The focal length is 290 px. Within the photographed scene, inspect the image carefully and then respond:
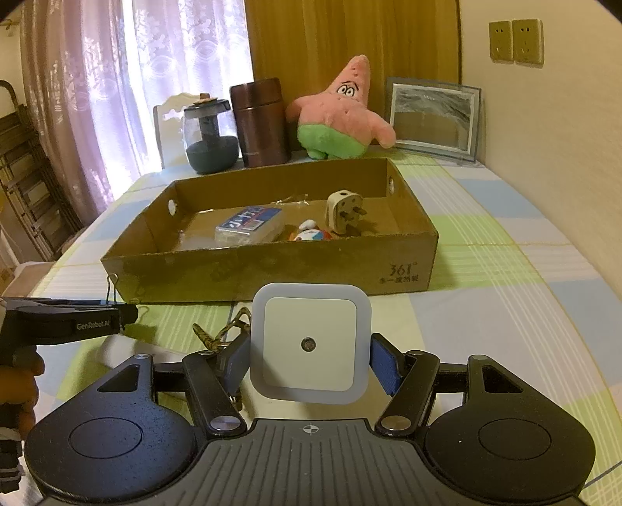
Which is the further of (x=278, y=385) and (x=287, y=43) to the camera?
(x=287, y=43)

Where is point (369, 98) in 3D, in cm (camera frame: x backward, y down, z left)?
(-59.5, -40.4, -14.0)

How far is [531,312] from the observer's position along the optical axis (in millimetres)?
228

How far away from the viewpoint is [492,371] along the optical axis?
2.91 inches

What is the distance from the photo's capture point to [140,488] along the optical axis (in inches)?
1.30

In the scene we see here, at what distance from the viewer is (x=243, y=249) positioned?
0.24 m

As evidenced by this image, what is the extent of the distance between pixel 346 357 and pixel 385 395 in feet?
0.23

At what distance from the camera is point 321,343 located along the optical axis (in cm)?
13.0

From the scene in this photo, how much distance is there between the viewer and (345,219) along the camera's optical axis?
33.4cm

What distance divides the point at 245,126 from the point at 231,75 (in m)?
1.03

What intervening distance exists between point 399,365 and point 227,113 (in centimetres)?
65.3

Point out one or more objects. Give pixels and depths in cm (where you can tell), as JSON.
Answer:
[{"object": "brown canister", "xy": [259, 120], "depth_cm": 54.0}, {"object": "white square night light", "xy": [309, 343], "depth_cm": 13.2}, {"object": "dark glass jar", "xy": [209, 134]}, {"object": "beige plug adapter", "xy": [343, 211], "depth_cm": 33.8}, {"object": "pink star plush", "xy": [340, 113], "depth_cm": 50.9}, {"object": "blue label", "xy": [249, 225], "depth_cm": 32.0}]

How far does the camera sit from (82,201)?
162.0cm

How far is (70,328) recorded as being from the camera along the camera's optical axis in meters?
0.14

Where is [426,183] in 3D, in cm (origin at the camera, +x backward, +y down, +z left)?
(-47.1, -15.2, -20.5)

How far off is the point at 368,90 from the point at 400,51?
14.7 cm

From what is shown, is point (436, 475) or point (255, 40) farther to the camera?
point (255, 40)

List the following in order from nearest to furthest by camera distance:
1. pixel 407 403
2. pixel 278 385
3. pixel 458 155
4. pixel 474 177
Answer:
pixel 407 403, pixel 278 385, pixel 474 177, pixel 458 155
